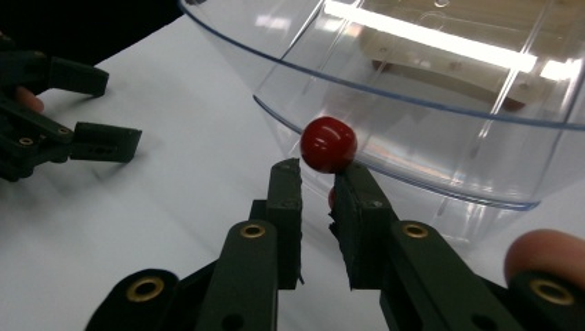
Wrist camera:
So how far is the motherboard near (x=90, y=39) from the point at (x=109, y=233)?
Not found
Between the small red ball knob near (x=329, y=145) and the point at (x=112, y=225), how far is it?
0.158 m
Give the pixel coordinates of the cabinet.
Not found
